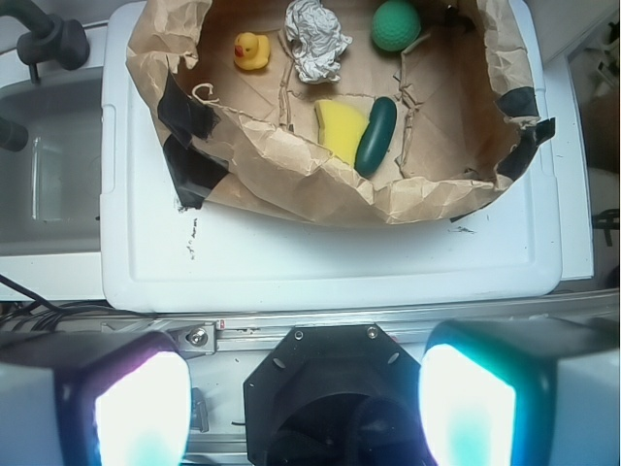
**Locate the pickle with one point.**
(375, 136)

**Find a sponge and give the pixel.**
(340, 127)

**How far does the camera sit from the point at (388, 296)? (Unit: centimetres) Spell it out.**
twenty-nine centimetres

